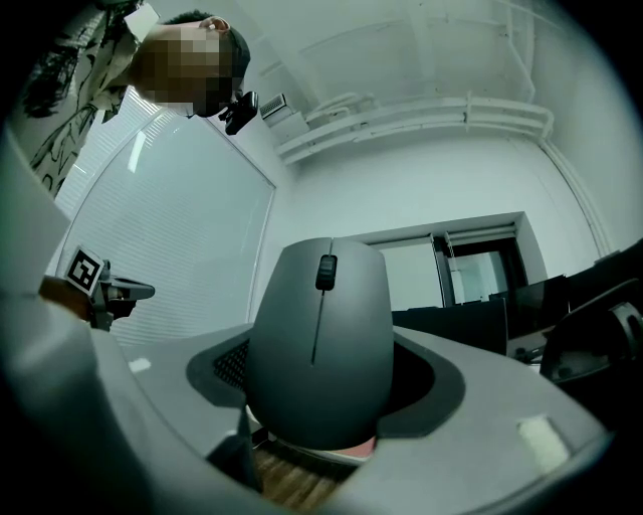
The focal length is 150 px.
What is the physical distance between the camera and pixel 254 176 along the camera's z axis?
4.003ft

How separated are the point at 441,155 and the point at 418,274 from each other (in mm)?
1182

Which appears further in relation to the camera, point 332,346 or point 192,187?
point 192,187

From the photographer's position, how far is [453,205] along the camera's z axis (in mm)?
899

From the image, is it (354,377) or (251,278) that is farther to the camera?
(251,278)

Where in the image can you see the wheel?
(325, 274)

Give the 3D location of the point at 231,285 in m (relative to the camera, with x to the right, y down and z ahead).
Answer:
(-0.634, 0.220, 0.960)

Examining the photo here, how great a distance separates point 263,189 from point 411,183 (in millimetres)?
1327

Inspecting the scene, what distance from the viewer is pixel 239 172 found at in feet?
3.521

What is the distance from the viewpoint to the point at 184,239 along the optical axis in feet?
2.287

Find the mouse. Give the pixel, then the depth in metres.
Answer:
[319,342], 0.065 metres

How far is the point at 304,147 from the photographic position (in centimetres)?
154.7

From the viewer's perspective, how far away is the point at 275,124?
1346mm

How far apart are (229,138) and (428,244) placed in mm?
1782

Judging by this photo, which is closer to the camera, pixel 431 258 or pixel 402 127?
pixel 431 258

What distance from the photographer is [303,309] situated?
0.075 meters

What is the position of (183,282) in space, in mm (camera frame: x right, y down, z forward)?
(-783, 160, 672)

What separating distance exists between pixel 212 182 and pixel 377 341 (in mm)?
1242

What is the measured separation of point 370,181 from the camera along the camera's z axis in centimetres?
131.1
